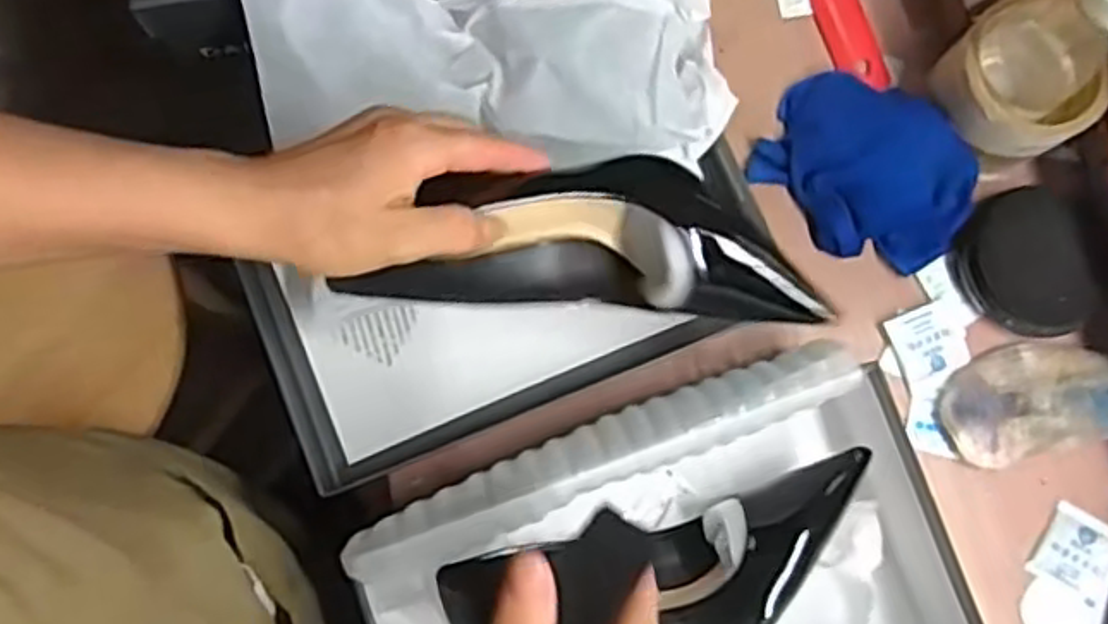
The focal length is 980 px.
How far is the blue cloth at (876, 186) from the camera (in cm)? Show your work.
Edges: (778, 106), (969, 217)
Real size across the view: about 14.0 cm
Apparent size = sqrt((969 - 778)^2 + (217 - 106)^2) = 221 px
Distance = focal length * real size / apparent size = 980 * 14.0 / 221 = 62.1 cm
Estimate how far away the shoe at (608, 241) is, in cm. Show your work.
Edges: (327, 280), (830, 309)
Real size across the view: about 25.2 cm
Apparent size = sqrt((830 - 327)^2 + (309 - 280)^2) = 504 px
Distance = focal length * real size / apparent size = 980 * 25.2 / 504 = 49.0 cm
